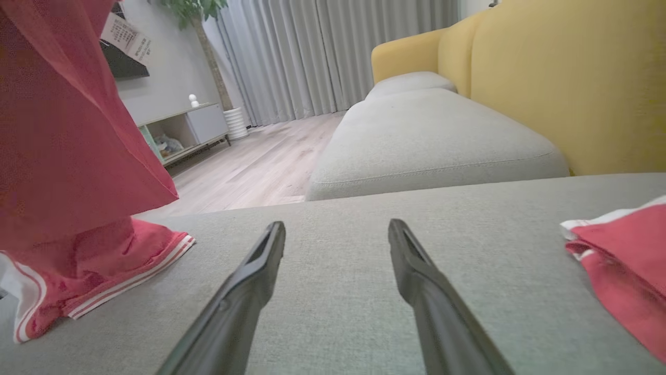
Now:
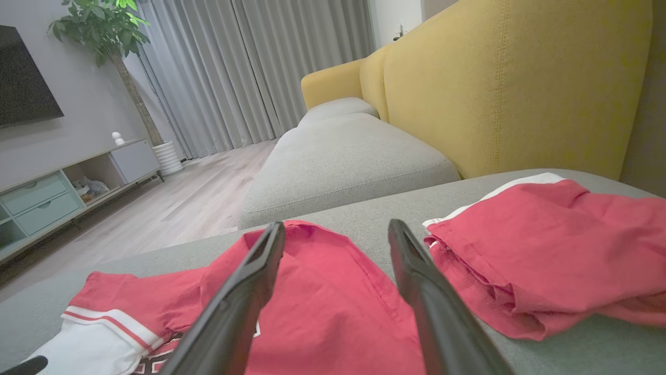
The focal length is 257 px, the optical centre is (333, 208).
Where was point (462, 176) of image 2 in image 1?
[573, 170]
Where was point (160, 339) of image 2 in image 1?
hidden
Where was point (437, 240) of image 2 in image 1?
[592, 249]
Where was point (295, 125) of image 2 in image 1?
[361, 98]
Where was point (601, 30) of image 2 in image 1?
out of view
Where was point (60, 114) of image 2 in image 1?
[146, 74]
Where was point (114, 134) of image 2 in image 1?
[191, 96]
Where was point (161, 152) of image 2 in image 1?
[230, 117]
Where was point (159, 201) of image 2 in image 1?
[225, 163]
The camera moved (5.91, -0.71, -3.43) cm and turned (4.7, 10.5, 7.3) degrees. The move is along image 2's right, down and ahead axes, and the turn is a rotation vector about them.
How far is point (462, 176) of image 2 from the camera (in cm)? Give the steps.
In image 1: (573, 170)
Lens distortion: too large to triangulate
Depth ≈ 62.3 cm
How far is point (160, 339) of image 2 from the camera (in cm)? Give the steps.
In image 1: hidden, so can't triangulate
Depth ≈ 22.3 cm
